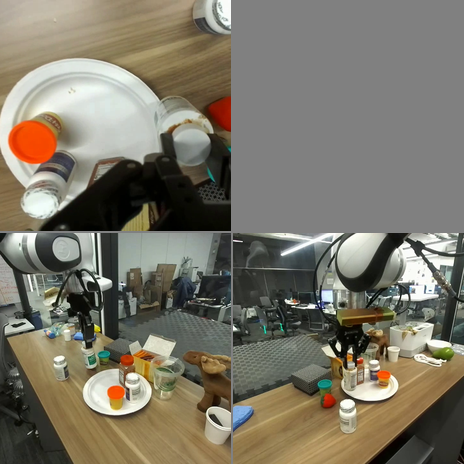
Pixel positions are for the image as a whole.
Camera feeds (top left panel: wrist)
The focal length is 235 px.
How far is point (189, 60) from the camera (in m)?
0.29
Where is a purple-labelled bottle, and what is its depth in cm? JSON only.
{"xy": [50, 184], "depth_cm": 25.8}
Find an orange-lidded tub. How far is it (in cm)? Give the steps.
Position in the image: (33, 140)
Endpoints: (29, 120), (46, 160)
Apparent size = √((46 − 29)² + (160 − 120)²) = 43 px
Physical size ≈ 5.0 cm
Depth = focal length × physical size ÷ apparent size = 235 × 5.0 ÷ 43 = 27.3 cm
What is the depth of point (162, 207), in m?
0.10
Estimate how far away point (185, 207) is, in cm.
8.4
